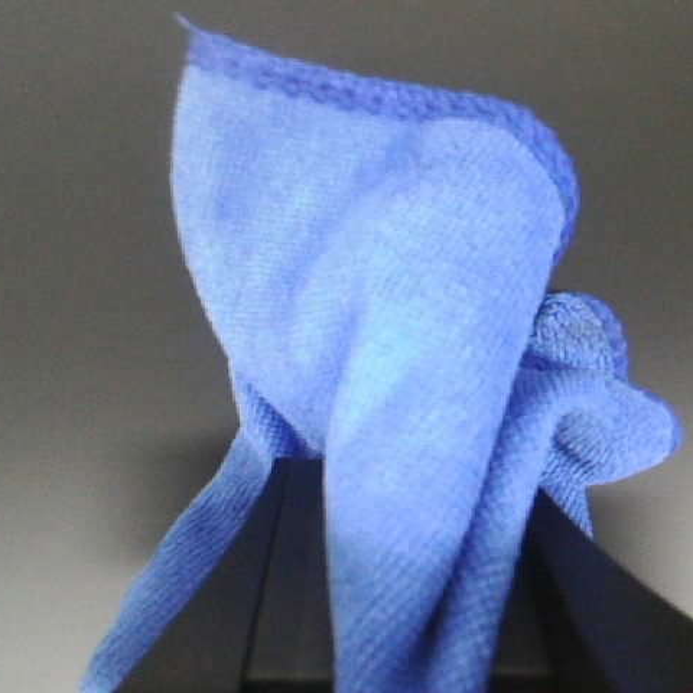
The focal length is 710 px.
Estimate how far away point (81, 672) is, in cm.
16.4
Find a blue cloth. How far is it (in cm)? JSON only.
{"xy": [376, 227], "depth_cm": 10.6}
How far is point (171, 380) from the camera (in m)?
0.15
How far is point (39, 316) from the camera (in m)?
0.16
